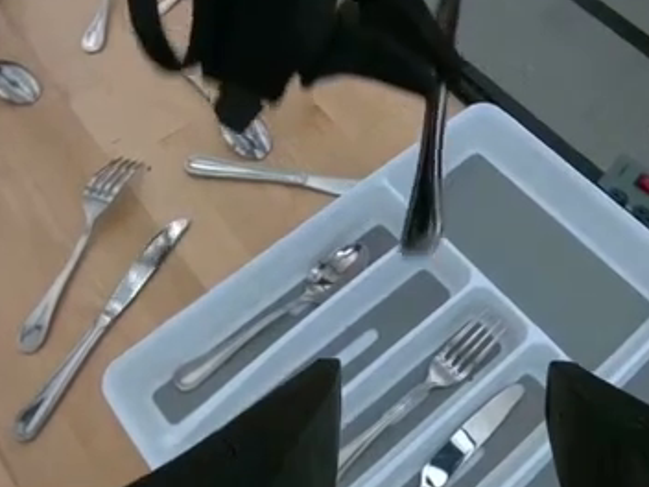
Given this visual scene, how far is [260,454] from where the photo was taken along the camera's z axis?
68 mm

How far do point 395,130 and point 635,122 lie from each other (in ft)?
4.308

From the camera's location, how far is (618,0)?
1822 mm

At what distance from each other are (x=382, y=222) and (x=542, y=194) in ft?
0.467

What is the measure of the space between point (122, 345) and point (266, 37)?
0.319 metres

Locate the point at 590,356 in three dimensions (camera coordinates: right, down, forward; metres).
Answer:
(0.208, 0.088, 0.441)

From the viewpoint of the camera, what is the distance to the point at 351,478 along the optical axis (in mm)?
421

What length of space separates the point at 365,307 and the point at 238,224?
139mm

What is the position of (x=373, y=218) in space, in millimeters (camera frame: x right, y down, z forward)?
(42, -20, 502)

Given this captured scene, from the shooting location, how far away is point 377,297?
1.585 ft

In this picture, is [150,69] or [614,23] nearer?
[150,69]

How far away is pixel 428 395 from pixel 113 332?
0.257 m

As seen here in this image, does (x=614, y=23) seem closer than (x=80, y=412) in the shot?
No

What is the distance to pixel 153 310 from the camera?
1.654ft

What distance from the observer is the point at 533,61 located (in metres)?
1.723

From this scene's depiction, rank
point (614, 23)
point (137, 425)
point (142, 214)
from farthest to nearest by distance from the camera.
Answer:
point (614, 23)
point (142, 214)
point (137, 425)

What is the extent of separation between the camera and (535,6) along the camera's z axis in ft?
6.016

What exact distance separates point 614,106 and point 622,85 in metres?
0.082

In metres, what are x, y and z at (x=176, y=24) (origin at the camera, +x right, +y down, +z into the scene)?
(-0.153, -0.229, 0.663)

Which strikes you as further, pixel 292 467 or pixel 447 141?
pixel 447 141

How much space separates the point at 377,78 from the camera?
31.9cm

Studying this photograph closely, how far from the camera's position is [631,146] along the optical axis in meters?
1.550

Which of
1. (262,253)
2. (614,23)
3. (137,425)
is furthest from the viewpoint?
(614,23)
